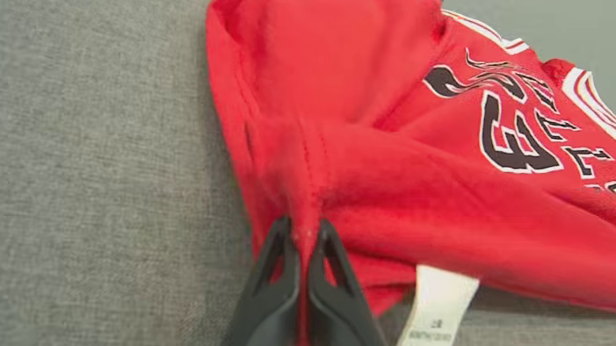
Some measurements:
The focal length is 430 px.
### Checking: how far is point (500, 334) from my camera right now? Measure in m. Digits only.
0.154

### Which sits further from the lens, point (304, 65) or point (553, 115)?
point (553, 115)

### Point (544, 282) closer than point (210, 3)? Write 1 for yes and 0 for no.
1

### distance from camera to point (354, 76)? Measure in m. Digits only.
0.196

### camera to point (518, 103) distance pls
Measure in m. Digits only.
0.267

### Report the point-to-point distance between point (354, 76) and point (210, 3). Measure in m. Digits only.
0.082

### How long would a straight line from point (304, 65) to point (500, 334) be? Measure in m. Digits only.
0.132

